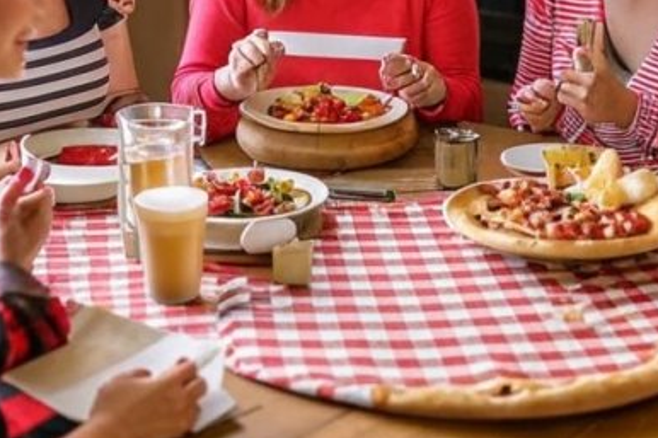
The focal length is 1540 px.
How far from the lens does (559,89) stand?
239cm

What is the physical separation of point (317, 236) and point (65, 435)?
594 millimetres

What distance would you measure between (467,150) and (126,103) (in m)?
0.66

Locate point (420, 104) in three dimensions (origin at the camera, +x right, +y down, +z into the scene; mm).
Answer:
(151, -190, 2545)

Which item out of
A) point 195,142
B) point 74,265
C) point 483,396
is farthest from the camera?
point 195,142

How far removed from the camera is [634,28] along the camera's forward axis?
268cm

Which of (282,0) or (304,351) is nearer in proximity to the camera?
(304,351)

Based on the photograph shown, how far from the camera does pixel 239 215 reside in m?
2.03

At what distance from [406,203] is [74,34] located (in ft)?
2.29

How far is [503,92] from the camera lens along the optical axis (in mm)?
4076

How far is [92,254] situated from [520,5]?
220 centimetres

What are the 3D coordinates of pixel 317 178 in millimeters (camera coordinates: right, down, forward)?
(-16, -61, 2279)

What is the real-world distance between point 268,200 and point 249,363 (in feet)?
1.37

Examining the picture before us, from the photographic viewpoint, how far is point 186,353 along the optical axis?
5.54ft

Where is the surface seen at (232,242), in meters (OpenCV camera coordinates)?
(-0.12, 0.03, 1.99)

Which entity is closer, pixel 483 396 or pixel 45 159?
pixel 483 396

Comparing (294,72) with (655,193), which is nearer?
(655,193)

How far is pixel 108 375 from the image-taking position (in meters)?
1.64

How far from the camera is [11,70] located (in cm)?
152

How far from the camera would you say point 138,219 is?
1.83 metres

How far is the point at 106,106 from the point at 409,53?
582mm

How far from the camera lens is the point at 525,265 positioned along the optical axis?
6.42ft

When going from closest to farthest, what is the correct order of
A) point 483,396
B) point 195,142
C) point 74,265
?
point 483,396, point 74,265, point 195,142
